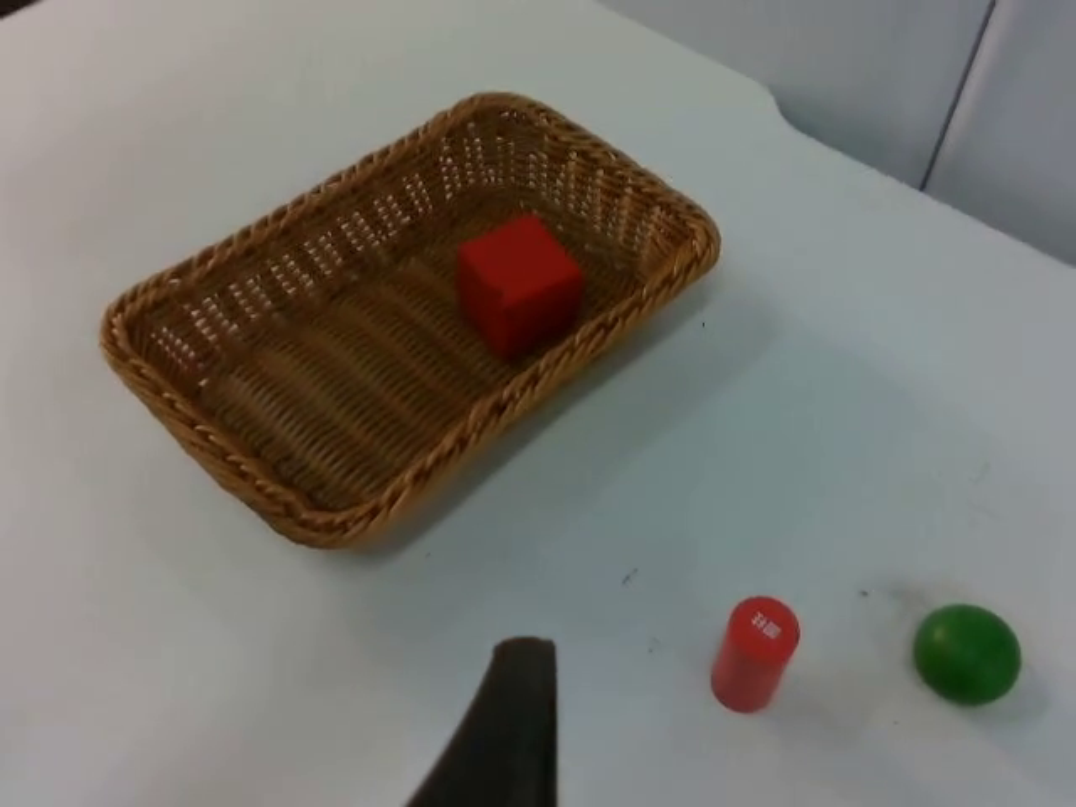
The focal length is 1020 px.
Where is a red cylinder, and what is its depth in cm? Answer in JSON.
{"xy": [760, 639], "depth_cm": 41.4}
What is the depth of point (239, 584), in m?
0.491
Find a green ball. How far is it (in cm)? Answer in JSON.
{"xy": [965, 646], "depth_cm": 43.7}
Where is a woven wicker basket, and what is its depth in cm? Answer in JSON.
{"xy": [305, 353], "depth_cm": 55.9}
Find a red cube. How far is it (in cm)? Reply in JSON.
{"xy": [516, 278], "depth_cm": 52.4}
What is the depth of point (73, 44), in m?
0.752
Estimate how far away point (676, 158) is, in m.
0.688
